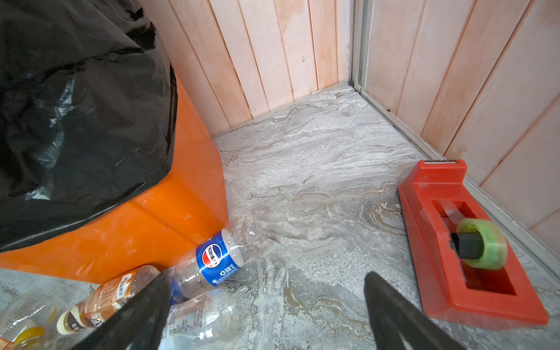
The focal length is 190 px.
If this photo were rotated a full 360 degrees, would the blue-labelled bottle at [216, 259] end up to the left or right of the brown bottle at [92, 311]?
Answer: right
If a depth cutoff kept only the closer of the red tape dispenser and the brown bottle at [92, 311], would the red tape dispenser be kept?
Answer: yes
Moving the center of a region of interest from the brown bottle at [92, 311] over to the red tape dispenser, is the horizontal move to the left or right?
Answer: right
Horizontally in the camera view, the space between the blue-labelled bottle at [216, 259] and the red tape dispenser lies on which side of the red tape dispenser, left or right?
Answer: left
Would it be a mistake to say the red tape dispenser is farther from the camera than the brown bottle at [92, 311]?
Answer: yes
